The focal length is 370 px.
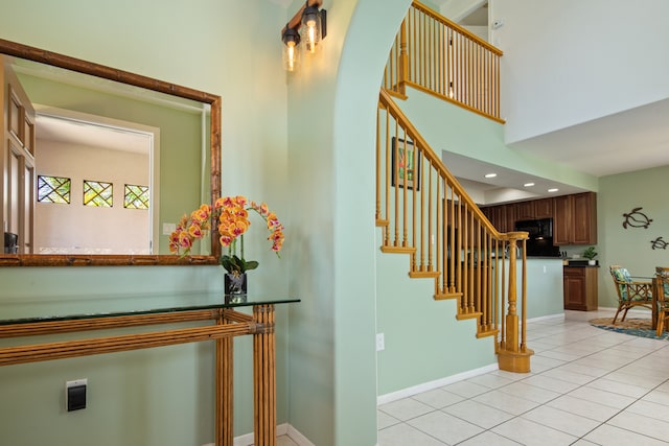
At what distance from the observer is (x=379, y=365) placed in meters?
2.61

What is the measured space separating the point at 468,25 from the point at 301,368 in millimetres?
7723

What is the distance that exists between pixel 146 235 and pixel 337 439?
1353 mm

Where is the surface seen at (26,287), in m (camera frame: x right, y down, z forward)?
(-1.28, 0.27, 1.53)

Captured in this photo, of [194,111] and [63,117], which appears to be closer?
[63,117]

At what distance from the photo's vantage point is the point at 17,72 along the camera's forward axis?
5.15ft

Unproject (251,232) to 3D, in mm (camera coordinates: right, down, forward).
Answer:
(-480, 54, 2119)

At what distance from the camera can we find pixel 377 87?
1956mm

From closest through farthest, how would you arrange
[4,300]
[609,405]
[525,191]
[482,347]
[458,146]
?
[4,300] → [609,405] → [482,347] → [458,146] → [525,191]

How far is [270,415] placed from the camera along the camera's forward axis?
152 cm

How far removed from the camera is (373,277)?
195 cm

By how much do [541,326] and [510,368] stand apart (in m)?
2.62

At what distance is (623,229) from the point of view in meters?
7.06

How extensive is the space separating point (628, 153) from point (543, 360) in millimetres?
4108

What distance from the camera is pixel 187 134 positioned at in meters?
1.98

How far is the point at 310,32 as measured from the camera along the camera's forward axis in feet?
6.08

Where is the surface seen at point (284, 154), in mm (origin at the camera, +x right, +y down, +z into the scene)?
(-306, -425, 2262)

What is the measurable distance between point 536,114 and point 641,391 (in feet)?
11.4

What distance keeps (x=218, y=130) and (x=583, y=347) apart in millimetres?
4552

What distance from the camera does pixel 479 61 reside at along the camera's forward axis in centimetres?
518

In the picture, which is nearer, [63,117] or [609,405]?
[63,117]

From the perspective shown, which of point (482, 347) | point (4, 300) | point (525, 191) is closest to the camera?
point (4, 300)

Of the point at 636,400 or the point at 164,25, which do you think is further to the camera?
the point at 636,400
